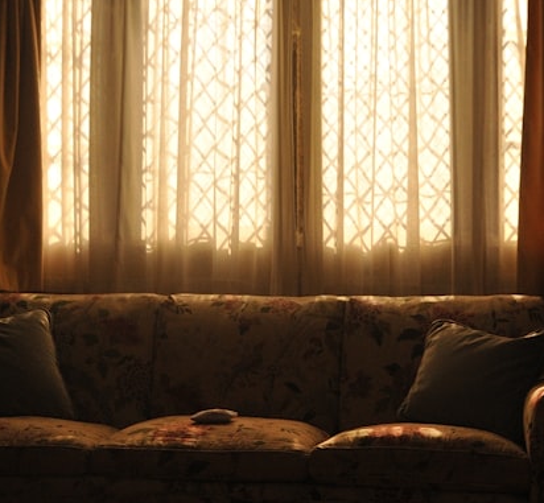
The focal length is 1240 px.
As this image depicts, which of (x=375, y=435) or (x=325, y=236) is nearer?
(x=375, y=435)

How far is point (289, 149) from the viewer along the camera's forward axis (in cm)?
455

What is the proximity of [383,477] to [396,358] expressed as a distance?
2.36 ft

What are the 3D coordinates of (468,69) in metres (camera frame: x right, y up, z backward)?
(0.70, 0.65, -4.54)

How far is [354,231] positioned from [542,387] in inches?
46.3

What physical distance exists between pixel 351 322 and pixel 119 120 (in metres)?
1.18

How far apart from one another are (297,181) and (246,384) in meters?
0.86

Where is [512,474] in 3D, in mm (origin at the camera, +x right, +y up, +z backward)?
(647, -602, -3419)

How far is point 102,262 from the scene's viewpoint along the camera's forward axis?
4.62 m

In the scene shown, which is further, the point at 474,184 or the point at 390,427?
the point at 474,184

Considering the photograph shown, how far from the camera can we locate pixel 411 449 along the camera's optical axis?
3.45 meters

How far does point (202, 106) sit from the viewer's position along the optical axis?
4.59 m

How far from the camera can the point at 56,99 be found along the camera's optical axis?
15.3ft

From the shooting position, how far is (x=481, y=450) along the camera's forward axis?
3442 millimetres

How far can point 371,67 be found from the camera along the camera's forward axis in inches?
179

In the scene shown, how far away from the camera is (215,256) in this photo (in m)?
4.58

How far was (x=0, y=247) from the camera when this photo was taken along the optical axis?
457 cm

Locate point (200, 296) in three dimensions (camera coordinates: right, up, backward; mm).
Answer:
(-253, -157, -4350)

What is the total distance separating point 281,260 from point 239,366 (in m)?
0.56

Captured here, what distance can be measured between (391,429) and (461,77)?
153cm

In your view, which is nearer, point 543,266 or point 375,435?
point 375,435
